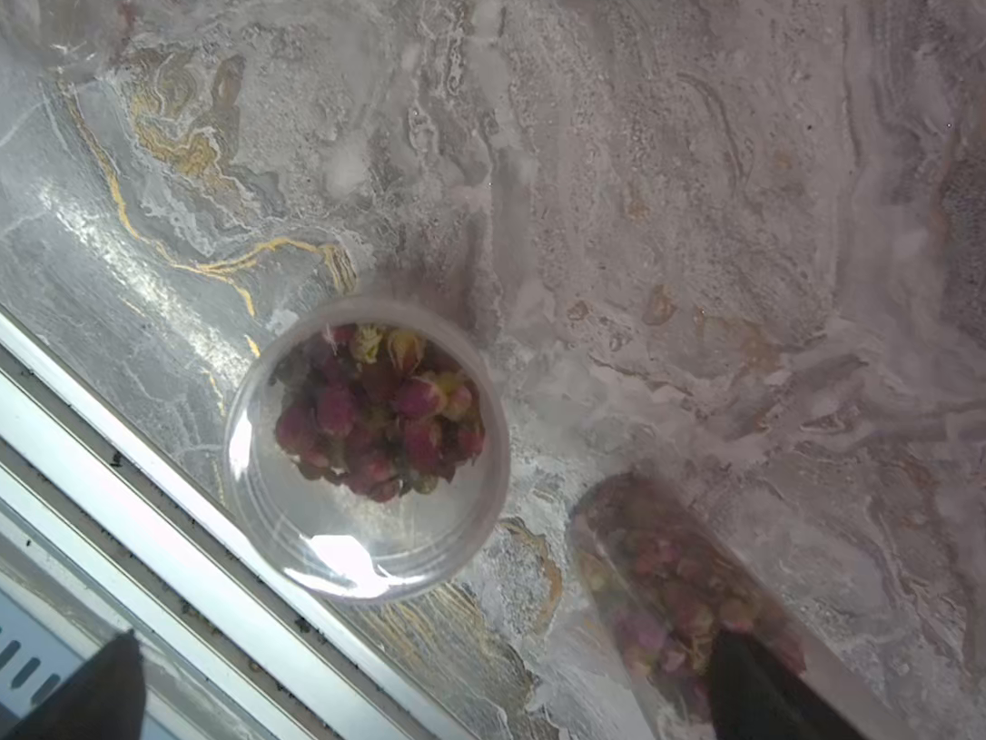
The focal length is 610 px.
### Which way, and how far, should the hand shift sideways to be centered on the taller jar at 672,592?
Compared with the fingertips, the taller jar at 672,592 sits off to the side by 8.0cm to the right.

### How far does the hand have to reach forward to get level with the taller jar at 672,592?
Projected onto the approach axis, the distance from the fingertips to the taller jar at 672,592 comes to 7.8cm.

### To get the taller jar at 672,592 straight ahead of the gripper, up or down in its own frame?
For pointing at the taller jar at 672,592, the required vertical shift in gripper coordinates is down.

